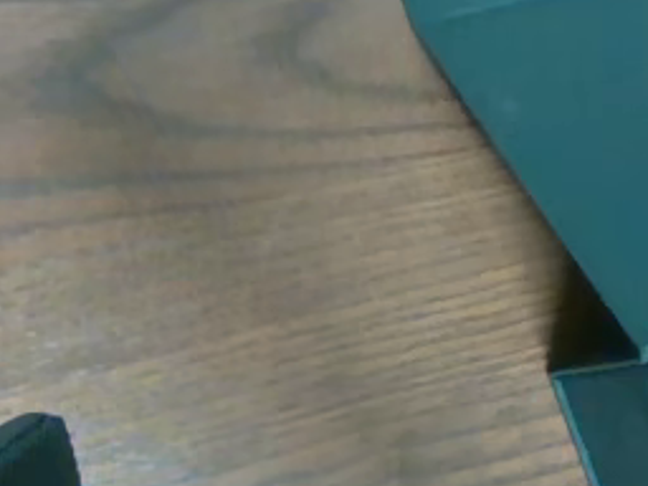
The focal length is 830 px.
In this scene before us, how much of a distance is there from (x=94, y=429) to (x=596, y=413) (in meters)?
0.19

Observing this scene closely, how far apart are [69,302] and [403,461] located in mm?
141

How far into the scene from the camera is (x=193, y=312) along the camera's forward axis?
330mm

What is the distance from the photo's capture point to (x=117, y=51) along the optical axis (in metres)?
0.34

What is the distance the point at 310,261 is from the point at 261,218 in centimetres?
2.6

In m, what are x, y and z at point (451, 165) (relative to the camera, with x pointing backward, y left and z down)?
(-0.358, -0.057, -0.034)

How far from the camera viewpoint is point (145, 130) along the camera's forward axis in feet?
1.11

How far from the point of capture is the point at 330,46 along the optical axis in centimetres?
36.0

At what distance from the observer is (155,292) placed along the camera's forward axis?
1.080ft

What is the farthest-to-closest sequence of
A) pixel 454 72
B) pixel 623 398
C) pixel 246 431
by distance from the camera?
pixel 454 72 → pixel 246 431 → pixel 623 398

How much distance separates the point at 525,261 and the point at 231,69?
0.15 m

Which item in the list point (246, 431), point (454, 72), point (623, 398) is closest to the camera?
point (623, 398)

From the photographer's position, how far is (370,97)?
0.36m

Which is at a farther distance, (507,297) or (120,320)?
(507,297)

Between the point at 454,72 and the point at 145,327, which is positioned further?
the point at 454,72

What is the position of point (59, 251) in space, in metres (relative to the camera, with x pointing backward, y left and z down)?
(-0.327, 0.097, 0.002)

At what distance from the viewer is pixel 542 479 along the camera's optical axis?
339 millimetres

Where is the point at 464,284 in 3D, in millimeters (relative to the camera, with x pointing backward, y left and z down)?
(-349, -60, 18)

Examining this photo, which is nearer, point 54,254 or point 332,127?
point 54,254

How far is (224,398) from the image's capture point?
32.6 centimetres

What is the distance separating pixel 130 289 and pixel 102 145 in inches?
2.29

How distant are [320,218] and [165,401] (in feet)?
0.30

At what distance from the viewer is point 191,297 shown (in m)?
0.33
